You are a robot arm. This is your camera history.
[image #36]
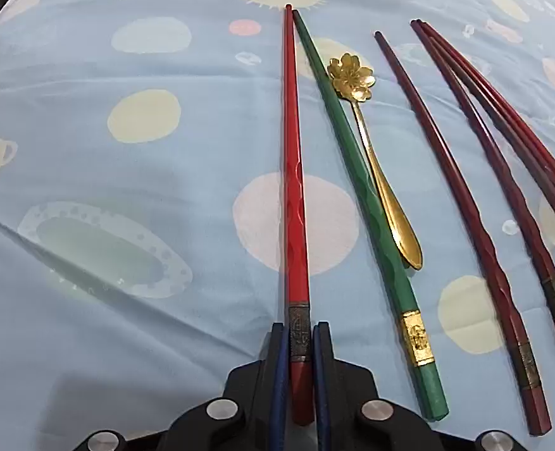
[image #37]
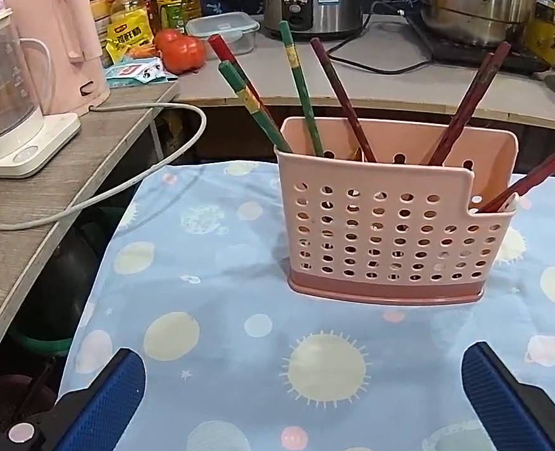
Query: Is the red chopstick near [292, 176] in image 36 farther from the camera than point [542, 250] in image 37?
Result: no
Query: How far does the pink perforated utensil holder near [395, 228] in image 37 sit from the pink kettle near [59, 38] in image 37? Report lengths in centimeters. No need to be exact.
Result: 54cm
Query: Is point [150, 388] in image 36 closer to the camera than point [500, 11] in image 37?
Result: yes
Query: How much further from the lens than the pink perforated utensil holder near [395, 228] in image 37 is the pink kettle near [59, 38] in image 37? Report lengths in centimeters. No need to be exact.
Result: 19cm
